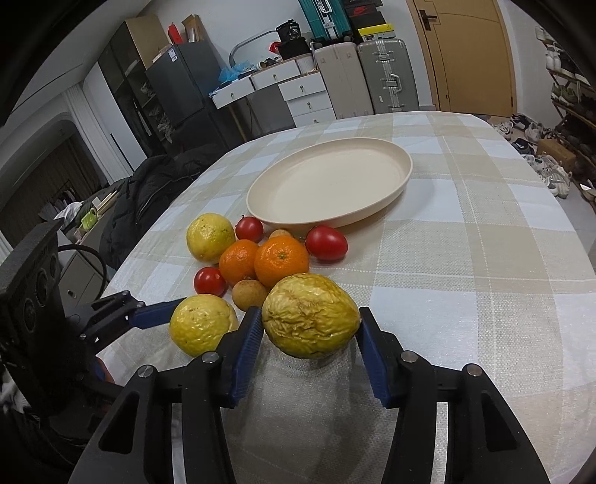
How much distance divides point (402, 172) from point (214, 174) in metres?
0.437

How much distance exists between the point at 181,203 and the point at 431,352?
19.91 inches

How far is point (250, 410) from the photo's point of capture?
0.121 m

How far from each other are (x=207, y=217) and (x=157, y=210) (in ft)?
2.116

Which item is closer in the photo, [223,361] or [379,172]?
[223,361]

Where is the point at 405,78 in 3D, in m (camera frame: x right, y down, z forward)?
(0.661, -1.227, 1.087)

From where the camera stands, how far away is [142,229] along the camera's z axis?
62.6 centimetres

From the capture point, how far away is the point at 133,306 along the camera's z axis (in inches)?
5.73

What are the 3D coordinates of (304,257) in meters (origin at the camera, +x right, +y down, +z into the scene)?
(-0.003, -0.001, 0.165)

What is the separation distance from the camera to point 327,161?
30.4 centimetres

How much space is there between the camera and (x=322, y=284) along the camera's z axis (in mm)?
109

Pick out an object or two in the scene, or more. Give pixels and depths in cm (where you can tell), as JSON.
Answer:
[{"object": "checked cloth", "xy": [465, 260], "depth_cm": 14.3}, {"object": "wrinkled yellow fruit", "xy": [311, 315], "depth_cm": 9.7}, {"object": "cream plate", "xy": [403, 164]}]

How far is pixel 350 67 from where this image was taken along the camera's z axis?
1.153m

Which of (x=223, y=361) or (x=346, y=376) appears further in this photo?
(x=346, y=376)

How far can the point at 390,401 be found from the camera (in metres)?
0.062

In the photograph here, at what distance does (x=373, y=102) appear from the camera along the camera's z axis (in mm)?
1342

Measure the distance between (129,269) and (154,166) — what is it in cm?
59.1

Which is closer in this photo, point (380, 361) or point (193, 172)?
point (380, 361)
